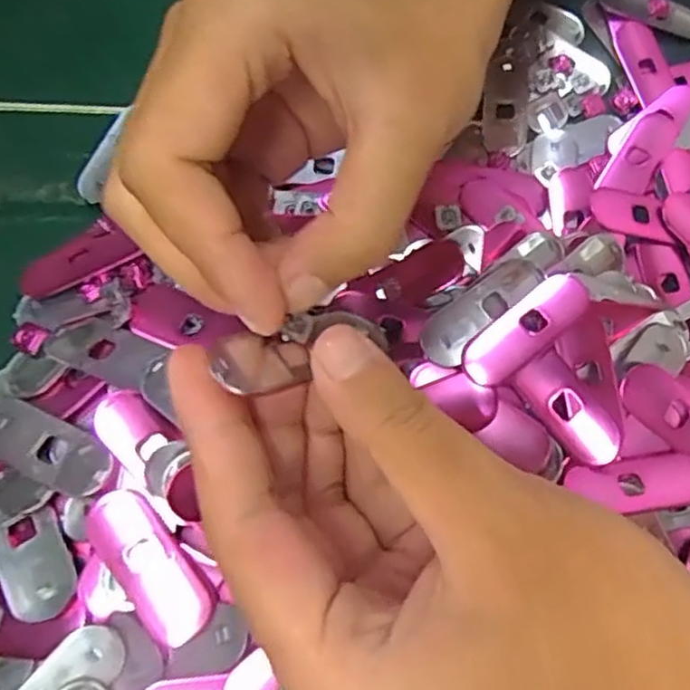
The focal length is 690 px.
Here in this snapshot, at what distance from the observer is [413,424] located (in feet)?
0.485

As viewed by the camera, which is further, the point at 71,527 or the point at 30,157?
the point at 30,157

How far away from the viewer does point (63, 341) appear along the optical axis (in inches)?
10.27

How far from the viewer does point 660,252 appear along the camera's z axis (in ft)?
0.797

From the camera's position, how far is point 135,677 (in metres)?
0.229

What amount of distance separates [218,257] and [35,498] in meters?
0.130

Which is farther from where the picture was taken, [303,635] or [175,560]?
[175,560]

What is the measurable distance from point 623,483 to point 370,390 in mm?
107

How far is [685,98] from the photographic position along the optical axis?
0.261m

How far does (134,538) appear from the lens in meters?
0.233

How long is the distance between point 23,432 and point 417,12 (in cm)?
18.6

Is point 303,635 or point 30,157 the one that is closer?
point 303,635

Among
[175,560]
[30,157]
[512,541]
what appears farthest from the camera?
[30,157]

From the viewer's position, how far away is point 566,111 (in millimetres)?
271

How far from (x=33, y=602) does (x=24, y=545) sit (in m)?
0.018

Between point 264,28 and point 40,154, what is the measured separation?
183 mm

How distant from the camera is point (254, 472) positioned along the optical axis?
0.510 ft

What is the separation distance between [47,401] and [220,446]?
124mm

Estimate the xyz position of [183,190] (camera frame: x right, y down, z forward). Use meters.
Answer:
(-0.032, -0.033, 0.151)

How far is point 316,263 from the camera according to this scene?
0.164 m

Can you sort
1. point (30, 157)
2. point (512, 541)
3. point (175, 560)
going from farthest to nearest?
point (30, 157)
point (175, 560)
point (512, 541)

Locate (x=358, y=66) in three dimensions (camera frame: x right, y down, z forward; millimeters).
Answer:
(4, -65, 157)

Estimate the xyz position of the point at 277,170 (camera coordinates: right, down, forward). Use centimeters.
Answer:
(-1.9, -5.3, 21.0)
